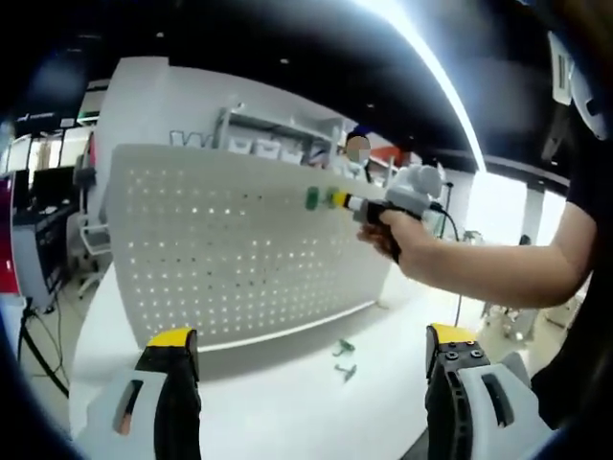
- distance between the white perforated mounting plate seen at (x=230, y=240) and the white worktop seen at (x=288, y=402) (centimeters): 30
- distance from camera to the white worktop seen at (x=288, y=402) (centimeters): 26
- the white perforated mounting plate seen at (x=230, y=240) range from camera (centimeters): 31
- shallower of the spot at pixel (x=241, y=192) and the spot at pixel (x=316, y=111): spot at pixel (x=241, y=192)
